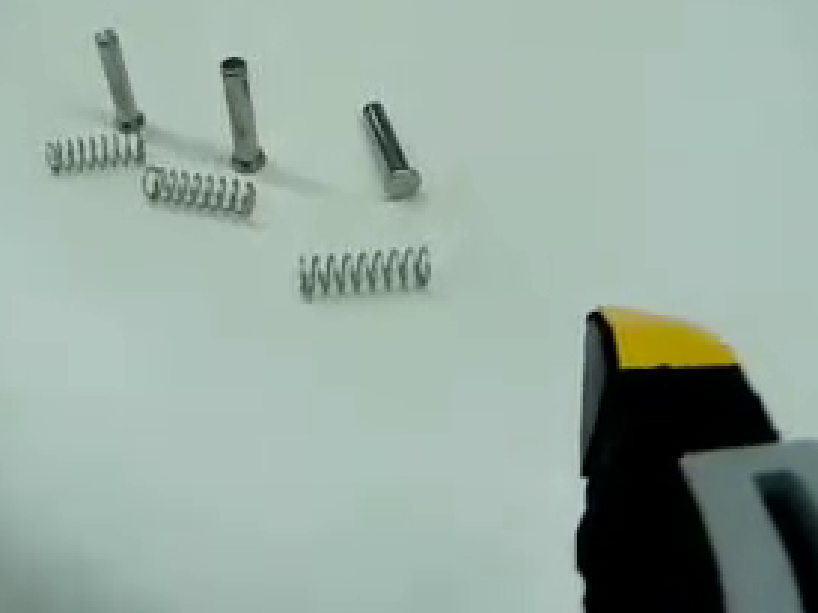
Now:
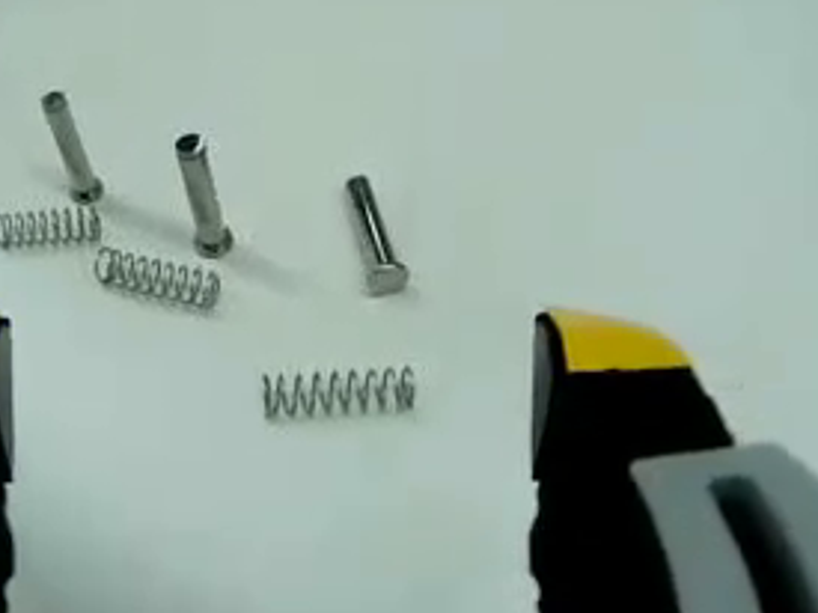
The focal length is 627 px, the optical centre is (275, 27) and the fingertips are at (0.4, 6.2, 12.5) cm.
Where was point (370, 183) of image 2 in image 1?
[384, 109]
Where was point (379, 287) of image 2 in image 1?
[395, 191]
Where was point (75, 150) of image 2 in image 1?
[123, 83]
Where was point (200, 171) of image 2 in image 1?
[241, 90]
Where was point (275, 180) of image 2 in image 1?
[302, 107]
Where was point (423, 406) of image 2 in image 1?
[439, 284]
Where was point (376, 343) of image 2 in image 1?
[395, 235]
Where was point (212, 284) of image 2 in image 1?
[249, 193]
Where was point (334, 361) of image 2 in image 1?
[362, 244]
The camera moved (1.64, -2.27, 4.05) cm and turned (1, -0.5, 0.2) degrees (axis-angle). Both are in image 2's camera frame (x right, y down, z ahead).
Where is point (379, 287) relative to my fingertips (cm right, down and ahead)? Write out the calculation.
Same point in image 1: (395, 191)
Lens distortion: too large to triangulate
Depth ~ 22.3 cm
Right of the camera ~ 4.0 cm
Down from the camera ~ 9.9 cm
Offset = (right, down, depth) - fingertips = (4.0, 9.9, 22.3) - (0.4, 6.2, 12.5) = (3.6, 3.7, 9.8) cm
Would the fingertips close on that exact spot? no
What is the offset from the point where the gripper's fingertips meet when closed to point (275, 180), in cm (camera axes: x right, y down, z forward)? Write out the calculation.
Same point in image 1: (302, 107)
Lens distortion: small
With the camera's turn undone = (302, 107) rotated by (-1, 0.5, -0.2) degrees = (308, 118)
Parallax in y = 118 - 180 = -62 px
Pixels from centre = 118 - 27 = 91 px
Depth = (focal length * move down - pixels from centre * move ahead) / parallax = (627 * (-2.27) - 91 * 4.05) / (-62) = (-1423.29 - 368.55) / (-62) = -1791.84 / (-62) = 28.9 cm
Right of the camera = (x - centre x) * depth / focal length = (275 - 275) * 28.9 / 627 = 0.0 cm
Down from the camera = (y - centre y) * depth / focal length = (180 - 27) * 28.9 / 627 = 7.1 cm
Offset = (right, down, depth) - fingertips = (0.0, 7.1, 28.9) - (0.4, 6.2, 12.5) = (-0.4, 0.9, 16.4) cm
Would the fingertips close on that exact spot? no
